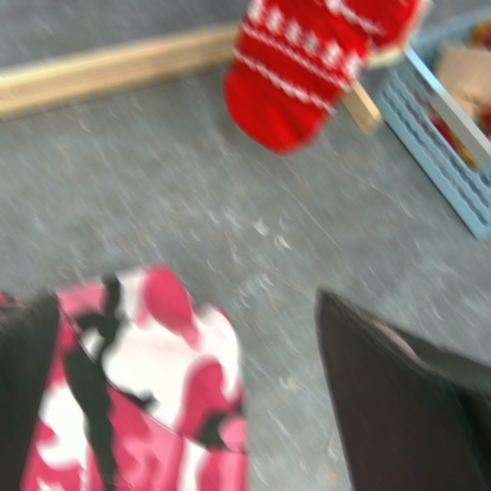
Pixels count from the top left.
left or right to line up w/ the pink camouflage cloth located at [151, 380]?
Left
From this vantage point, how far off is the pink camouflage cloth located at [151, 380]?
~318 mm
